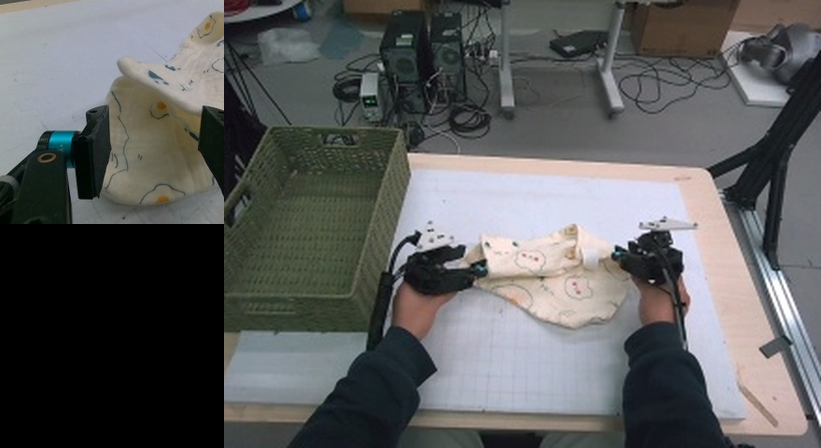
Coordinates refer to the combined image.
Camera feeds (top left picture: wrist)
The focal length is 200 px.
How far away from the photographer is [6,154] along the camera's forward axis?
150 millimetres

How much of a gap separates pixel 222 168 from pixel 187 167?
1.96 inches

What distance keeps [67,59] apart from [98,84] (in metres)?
0.051

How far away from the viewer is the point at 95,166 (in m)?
0.075

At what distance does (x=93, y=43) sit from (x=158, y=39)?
83 millimetres

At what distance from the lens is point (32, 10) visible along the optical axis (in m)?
0.289

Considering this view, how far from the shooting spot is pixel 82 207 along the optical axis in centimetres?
12.7

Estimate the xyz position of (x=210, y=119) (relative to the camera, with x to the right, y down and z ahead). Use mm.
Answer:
(44, 3, 86)

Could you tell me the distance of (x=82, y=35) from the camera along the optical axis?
0.253 metres

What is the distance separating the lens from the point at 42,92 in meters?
0.190

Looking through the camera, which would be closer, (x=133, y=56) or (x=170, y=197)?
(x=170, y=197)

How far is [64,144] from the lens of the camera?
0.078m

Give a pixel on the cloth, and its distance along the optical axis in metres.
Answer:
[180,106], 0.104 metres

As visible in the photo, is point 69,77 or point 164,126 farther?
point 69,77

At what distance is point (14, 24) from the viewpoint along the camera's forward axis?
0.264 metres

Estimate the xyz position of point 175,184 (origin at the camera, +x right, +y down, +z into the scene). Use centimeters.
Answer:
(3.8, 4.3, 11.8)

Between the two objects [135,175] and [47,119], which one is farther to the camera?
[47,119]

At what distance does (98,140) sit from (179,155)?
71 millimetres
